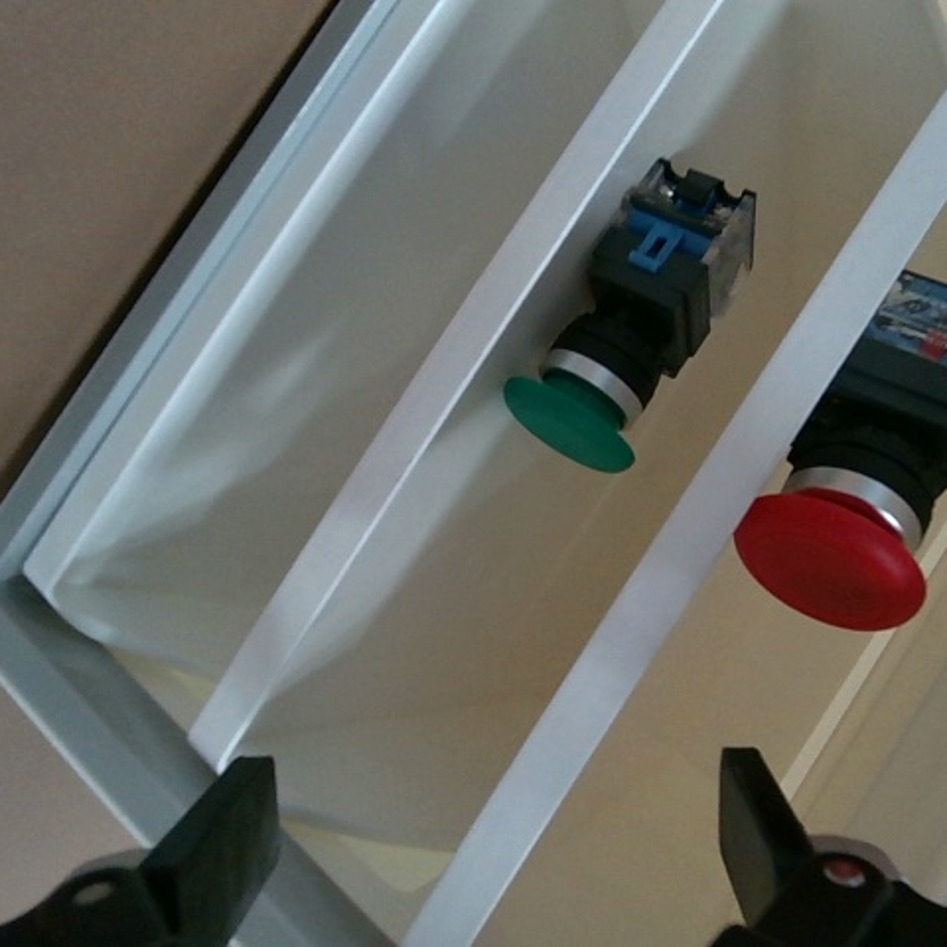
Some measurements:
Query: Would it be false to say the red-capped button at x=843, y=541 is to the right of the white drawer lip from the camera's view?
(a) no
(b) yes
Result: a
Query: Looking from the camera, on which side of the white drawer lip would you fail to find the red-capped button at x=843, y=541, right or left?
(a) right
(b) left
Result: b
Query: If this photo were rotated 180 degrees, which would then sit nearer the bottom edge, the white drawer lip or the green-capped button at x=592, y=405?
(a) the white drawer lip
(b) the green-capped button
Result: b
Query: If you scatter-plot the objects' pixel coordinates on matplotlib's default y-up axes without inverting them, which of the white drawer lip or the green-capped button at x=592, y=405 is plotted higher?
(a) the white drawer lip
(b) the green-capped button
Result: a
